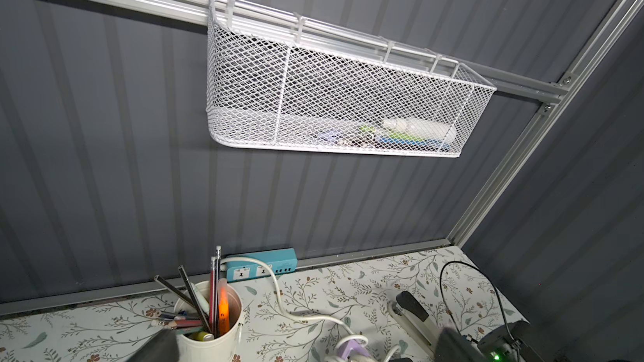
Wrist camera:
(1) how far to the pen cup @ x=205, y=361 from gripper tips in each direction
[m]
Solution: 0.144 m to the left, 0.286 m down, 0.173 m forward
